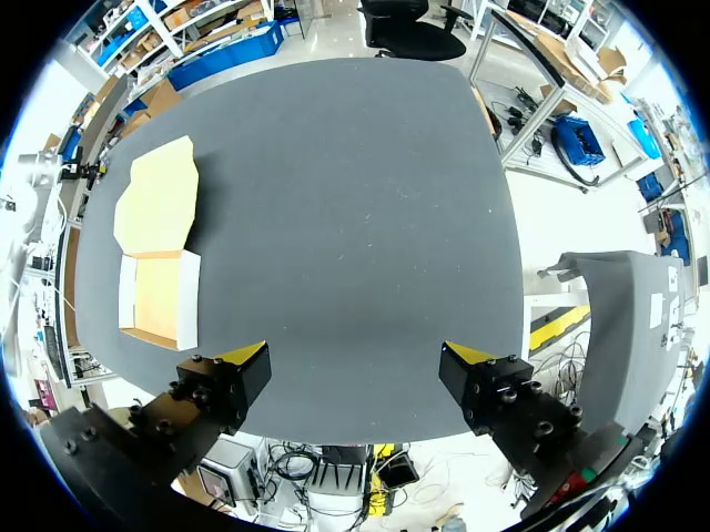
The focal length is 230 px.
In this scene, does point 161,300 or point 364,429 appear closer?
point 364,429

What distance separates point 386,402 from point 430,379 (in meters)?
0.06

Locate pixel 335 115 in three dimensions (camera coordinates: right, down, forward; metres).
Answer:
(-0.035, -0.242, 0.318)

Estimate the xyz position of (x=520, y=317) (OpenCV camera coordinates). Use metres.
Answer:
(0.226, 0.071, 0.261)

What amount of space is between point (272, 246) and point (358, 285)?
123 mm

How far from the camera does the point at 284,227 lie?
0.29 metres

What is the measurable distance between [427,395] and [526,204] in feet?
4.13

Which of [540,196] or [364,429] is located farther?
[540,196]

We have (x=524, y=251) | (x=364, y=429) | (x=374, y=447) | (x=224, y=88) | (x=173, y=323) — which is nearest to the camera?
(x=364, y=429)

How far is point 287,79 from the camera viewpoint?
0.34 m

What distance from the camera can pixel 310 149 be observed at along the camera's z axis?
310mm

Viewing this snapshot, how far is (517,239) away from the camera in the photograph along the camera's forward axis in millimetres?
275

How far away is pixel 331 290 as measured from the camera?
0.28 m

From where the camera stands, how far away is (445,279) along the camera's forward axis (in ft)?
0.90

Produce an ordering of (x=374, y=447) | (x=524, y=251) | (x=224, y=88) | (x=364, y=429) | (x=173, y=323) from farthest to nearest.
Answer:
(x=524, y=251) → (x=374, y=447) → (x=224, y=88) → (x=173, y=323) → (x=364, y=429)

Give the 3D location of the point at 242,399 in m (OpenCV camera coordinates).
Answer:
(-0.046, 0.053, 0.074)

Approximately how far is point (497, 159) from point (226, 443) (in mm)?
1523

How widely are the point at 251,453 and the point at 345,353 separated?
111.9cm

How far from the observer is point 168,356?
0.900 ft

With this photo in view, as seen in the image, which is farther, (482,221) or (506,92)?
(506,92)

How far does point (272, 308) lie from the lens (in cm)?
27.9

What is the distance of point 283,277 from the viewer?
284 mm

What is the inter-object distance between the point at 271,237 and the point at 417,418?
0.31m
